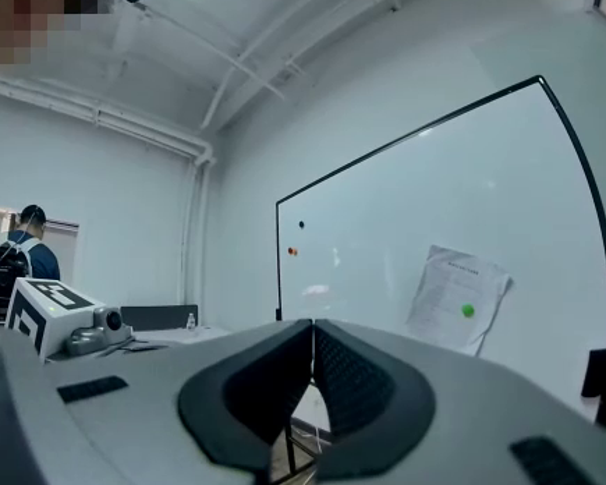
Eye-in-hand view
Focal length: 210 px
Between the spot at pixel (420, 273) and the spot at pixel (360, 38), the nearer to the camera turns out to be the spot at pixel (420, 273).
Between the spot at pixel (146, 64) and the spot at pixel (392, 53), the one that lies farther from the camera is the spot at pixel (146, 64).
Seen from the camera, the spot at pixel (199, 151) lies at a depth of 2.22 metres.
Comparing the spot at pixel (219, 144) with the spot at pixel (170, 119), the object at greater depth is the spot at pixel (219, 144).
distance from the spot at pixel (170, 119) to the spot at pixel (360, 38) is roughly 2.25 metres
